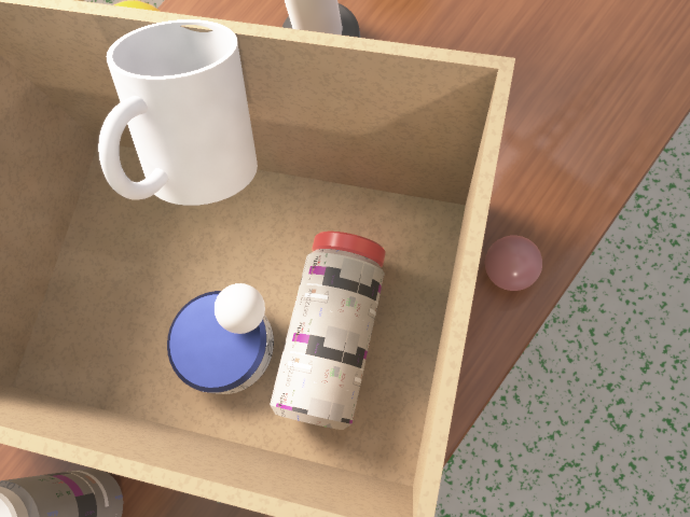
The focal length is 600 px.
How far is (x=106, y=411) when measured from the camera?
511mm

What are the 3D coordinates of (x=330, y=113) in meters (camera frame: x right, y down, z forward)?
(-0.010, -0.103, 0.429)

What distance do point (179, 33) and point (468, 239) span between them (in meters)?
0.215

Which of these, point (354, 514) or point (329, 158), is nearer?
point (354, 514)

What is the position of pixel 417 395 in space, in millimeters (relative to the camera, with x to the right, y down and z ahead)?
(61, 114, 502)

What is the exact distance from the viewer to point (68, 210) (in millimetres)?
573

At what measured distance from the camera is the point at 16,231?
51.0cm

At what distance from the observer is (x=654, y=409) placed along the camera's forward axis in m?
1.116

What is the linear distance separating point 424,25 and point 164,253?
13.26 inches

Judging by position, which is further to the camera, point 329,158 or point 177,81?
point 329,158

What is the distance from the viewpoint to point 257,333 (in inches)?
19.49

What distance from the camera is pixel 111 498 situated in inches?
19.11

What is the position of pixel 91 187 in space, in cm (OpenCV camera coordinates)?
(-24.7, -6.9, 58.7)

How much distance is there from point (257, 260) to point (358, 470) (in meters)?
0.202

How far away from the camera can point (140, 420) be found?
50.6 centimetres

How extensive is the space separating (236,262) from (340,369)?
157mm

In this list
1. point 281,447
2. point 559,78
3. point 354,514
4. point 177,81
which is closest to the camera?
point 354,514

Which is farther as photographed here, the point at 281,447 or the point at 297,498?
the point at 281,447

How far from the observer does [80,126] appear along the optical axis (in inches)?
22.31

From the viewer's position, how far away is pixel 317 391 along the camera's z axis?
44.7cm

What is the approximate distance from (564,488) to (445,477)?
21.3cm

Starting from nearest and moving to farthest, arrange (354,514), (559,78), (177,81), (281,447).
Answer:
(354,514), (177,81), (281,447), (559,78)

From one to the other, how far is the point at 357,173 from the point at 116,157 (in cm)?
24.9
